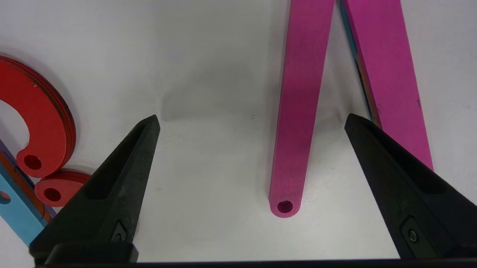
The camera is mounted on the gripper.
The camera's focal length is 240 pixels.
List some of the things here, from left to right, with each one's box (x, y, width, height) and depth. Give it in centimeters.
1. red curved piece: [0, 57, 76, 121], 12.5 cm
2. light blue strip: [0, 165, 47, 81], 14.3 cm
3. red curved piece: [35, 171, 55, 36], 14.6 cm
4. magenta wooden strip: [269, 0, 65, 218], 10.6 cm
5. light blue strip: [340, 0, 17, 60], 10.9 cm
6. magenta wooden strip: [345, 0, 88, 169], 10.4 cm

